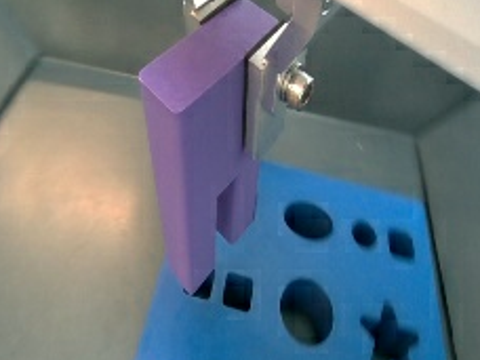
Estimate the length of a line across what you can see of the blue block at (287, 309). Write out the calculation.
True size ≈ 23.4 cm
Opposite edges: (152, 309), (438, 309)
Size in pixels = 438 - 152 = 286 px
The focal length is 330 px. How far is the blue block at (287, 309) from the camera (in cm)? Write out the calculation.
Distance from the camera = focal length · true size / size in pixels = 330 · 23.4 / 286 = 27.0 cm
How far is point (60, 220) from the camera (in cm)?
35.2
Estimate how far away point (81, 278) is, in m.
0.322
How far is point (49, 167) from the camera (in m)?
0.384
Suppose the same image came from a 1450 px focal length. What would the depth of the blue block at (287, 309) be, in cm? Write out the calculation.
Distance from the camera = focal length · true size / size in pixels = 1450 · 23.4 / 286 = 118.6 cm
